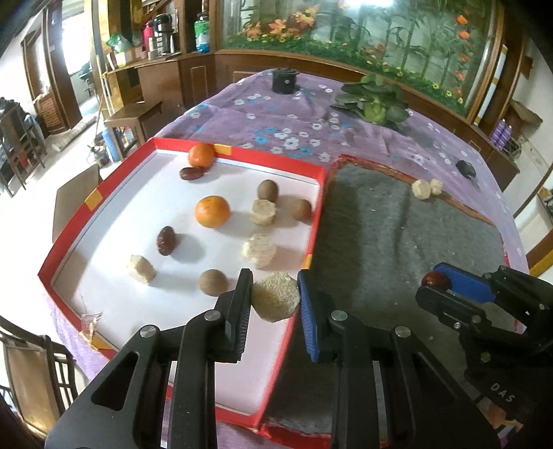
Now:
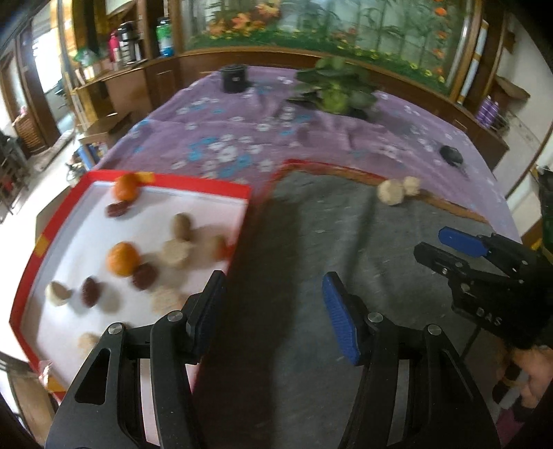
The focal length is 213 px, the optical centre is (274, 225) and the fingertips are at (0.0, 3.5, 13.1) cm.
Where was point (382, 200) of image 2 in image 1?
[414, 195]
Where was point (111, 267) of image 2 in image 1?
[197, 217]
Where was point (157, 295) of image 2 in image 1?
[249, 245]
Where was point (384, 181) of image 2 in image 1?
[416, 181]
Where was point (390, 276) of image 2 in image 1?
[423, 250]
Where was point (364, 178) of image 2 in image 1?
[400, 176]
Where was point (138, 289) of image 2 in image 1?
[228, 239]
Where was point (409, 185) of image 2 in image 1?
[434, 185]
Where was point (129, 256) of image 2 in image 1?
[222, 207]
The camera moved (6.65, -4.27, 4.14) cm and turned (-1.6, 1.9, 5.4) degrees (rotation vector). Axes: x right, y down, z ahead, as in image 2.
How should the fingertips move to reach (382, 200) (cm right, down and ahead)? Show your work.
In image 1: (414, 195)
Lens distortion: too large to triangulate
Depth ≈ 23.4 cm
Right of the camera ≈ 13.1 cm
Down from the camera ≈ -3.0 cm
From the fingertips = (right, down, depth) - fingertips = (13.1, -3.0, 23.4) - (0.0, 3.5, 13.1) = (13.1, -6.5, 10.3) cm
Between the fingers? no
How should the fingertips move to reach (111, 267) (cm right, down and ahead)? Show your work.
In image 1: (197, 217)
Lens distortion: too large to triangulate
Depth ≈ 14.1 cm
Right of the camera ≈ -13.9 cm
Down from the camera ≈ 3.6 cm
From the fingertips = (right, down, depth) - fingertips = (-13.9, 3.6, 14.1) - (0.0, 3.5, 13.1) = (-13.9, 0.1, 1.0) cm
Between the fingers? no
